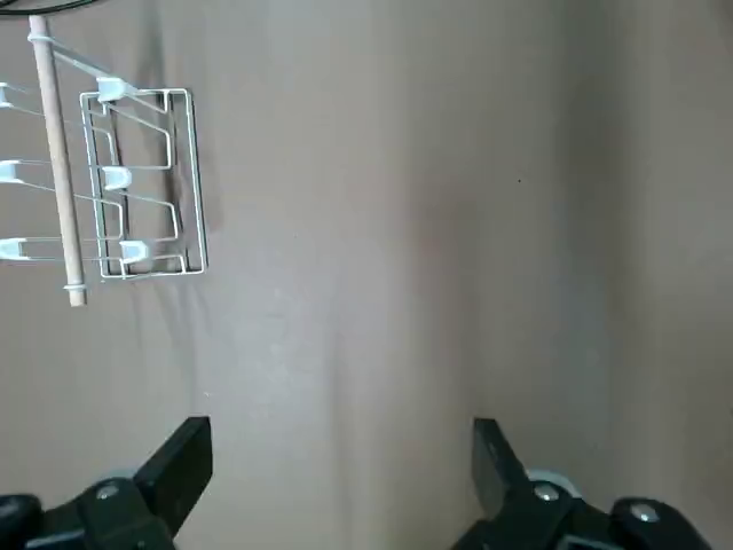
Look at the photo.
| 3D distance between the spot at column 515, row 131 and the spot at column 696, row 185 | 25.2 cm |
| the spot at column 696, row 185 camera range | 58.0 cm |
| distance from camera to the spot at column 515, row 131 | 56.8 cm |
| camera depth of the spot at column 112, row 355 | 59.6 cm |
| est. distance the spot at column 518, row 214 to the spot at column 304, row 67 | 33.2 cm |
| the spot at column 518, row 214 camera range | 58.1 cm |
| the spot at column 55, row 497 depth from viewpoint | 61.9 cm |
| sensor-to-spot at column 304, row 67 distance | 55.5 cm |
